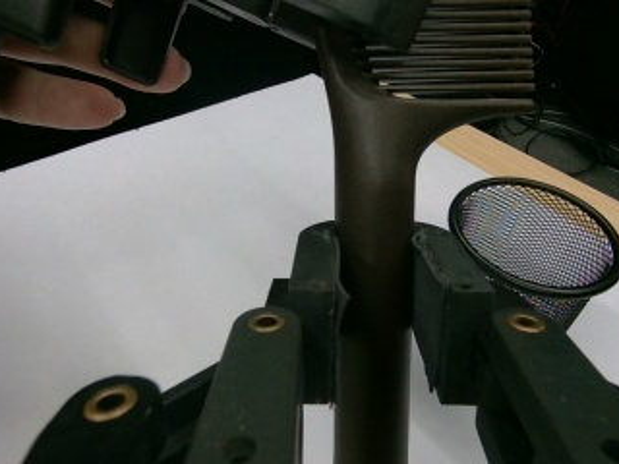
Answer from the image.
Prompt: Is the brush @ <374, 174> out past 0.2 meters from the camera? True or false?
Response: False

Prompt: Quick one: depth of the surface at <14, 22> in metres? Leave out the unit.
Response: 0.092

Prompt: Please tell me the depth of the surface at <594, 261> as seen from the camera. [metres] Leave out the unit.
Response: 0.214

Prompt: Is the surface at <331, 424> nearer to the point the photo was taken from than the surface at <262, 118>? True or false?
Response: True

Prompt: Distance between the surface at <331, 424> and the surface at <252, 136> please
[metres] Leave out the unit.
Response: 0.314

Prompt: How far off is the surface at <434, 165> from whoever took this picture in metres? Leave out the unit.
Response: 0.422

